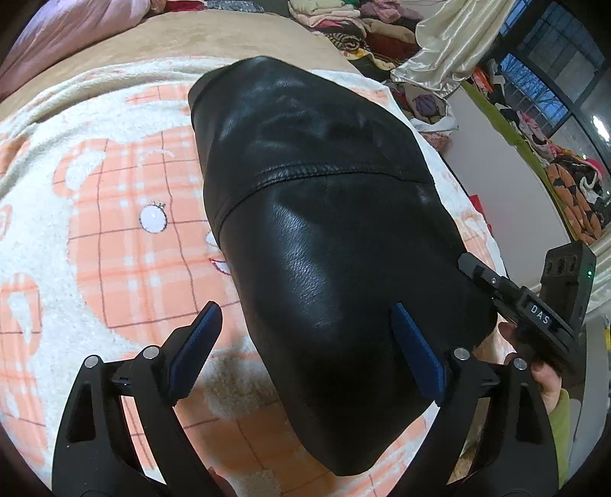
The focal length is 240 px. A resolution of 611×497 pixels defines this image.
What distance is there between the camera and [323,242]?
113 millimetres

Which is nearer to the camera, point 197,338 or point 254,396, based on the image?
point 197,338

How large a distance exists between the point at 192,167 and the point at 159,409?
22.5 cm

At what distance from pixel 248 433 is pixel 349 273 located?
5.13 inches

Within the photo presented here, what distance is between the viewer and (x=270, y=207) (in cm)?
11.7

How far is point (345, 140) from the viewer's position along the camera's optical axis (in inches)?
5.77

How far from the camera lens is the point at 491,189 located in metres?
1.199

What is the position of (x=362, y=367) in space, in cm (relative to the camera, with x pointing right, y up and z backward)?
(2.7, -5.7, -9.5)

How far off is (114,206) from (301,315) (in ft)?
0.641

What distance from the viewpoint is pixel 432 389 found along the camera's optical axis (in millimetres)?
62

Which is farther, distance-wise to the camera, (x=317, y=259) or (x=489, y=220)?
(x=489, y=220)

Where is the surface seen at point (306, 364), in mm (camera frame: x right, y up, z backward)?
(1, -55, -97)

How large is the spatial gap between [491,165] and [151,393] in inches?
71.54

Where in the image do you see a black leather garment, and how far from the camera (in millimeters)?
(324,229), 116 millimeters

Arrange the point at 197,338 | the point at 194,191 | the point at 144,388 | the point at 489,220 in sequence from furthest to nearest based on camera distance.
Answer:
the point at 489,220, the point at 194,191, the point at 197,338, the point at 144,388

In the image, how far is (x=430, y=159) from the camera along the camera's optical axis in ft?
1.376

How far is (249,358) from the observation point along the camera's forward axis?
0.481 ft

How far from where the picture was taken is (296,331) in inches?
3.97
